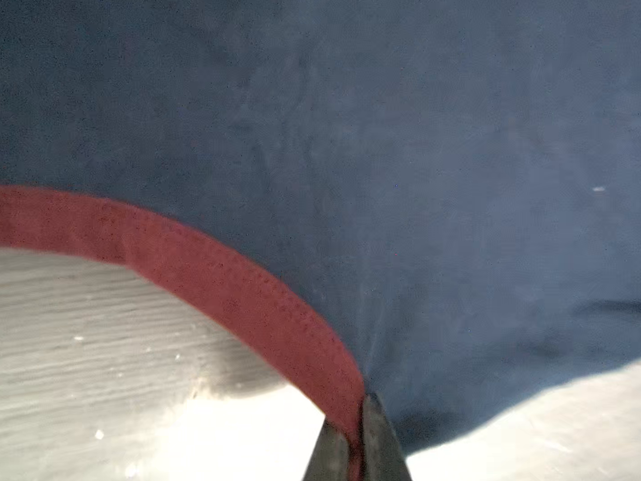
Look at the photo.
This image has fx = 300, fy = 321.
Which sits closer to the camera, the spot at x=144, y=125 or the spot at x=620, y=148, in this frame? the spot at x=144, y=125
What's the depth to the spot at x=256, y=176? ~10.6 cm
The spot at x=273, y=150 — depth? ~10.6 cm
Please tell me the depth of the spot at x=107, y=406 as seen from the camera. ~11.2 cm
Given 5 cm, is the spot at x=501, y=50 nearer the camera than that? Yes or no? no
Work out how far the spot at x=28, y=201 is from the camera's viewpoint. ~9.9 cm
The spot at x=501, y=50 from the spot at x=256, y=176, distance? ~10.1 cm
